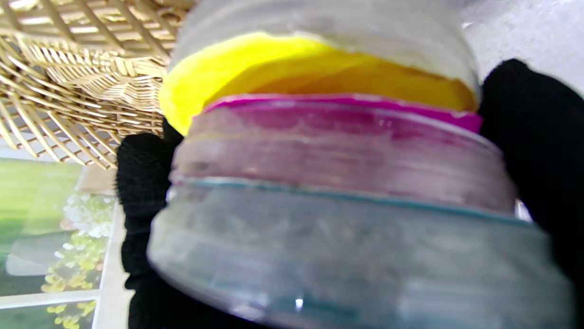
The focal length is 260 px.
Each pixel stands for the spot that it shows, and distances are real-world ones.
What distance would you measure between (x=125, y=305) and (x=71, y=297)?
6.7 cm

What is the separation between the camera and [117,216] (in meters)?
0.40

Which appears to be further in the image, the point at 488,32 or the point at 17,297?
the point at 17,297

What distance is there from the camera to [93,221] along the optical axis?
38.8 cm

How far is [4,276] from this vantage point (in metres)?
0.33

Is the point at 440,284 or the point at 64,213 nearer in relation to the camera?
the point at 440,284

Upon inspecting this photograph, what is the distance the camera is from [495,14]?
176 mm

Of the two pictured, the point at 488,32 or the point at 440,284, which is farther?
the point at 488,32

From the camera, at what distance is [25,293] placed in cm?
32.9

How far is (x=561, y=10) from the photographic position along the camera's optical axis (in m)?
0.17

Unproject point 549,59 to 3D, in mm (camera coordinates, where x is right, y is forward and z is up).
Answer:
(230, 223, 94)

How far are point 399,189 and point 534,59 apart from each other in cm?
28.1

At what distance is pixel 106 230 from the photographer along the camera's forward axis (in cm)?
39.2

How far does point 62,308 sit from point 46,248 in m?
0.08

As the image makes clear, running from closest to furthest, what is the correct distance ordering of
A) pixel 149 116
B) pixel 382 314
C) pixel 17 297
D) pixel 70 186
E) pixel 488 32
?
pixel 382 314
pixel 488 32
pixel 149 116
pixel 17 297
pixel 70 186

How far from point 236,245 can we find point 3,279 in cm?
46.5

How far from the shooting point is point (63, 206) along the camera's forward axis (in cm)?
37.7

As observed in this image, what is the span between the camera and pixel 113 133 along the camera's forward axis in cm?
25.1

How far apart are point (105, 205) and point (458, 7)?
49.3cm

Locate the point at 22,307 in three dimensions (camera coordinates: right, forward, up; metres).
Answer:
(-0.339, 0.324, -0.180)

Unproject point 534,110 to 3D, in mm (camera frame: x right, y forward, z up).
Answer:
(55, 57, 12)

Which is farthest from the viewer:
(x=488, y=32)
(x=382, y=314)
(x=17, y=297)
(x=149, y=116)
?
(x=17, y=297)

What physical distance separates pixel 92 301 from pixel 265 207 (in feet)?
1.47
